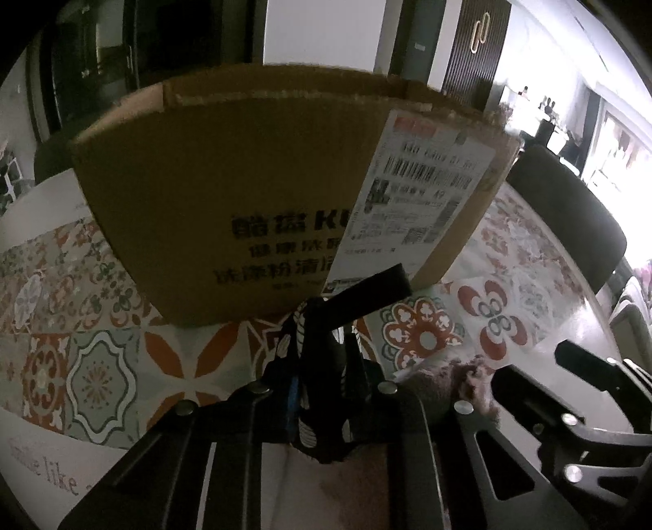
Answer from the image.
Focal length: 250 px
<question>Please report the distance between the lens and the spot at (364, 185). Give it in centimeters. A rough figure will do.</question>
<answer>About 11 cm from the camera.</answer>
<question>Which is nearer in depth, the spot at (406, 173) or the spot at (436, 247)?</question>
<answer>It looks like the spot at (406, 173) is nearer.</answer>
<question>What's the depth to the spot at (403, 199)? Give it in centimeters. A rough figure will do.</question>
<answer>Roughly 12 cm.</answer>
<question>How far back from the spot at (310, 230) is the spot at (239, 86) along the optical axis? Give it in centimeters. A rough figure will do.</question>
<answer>The spot at (239, 86) is farther by 4 cm.</answer>
